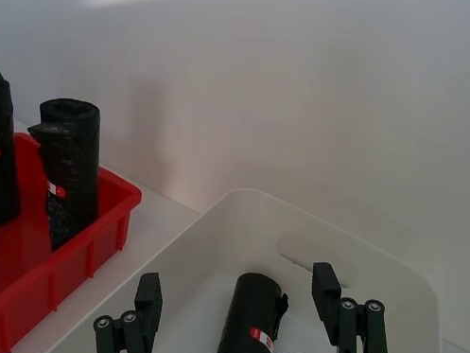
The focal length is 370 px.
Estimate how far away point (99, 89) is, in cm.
49.1
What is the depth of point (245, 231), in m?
0.373
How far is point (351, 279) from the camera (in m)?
0.343
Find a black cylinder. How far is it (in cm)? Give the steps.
Position in the image: (254, 315)
Endpoints: (228, 312), (278, 326)
Span in the image = sqrt((278 - 228)**2 + (326 - 312)**2) = 52 px
Real span ~ 4.8 cm
Depth = focal length * real span / span in the image = 370 * 4.8 / 52 = 34.2 cm
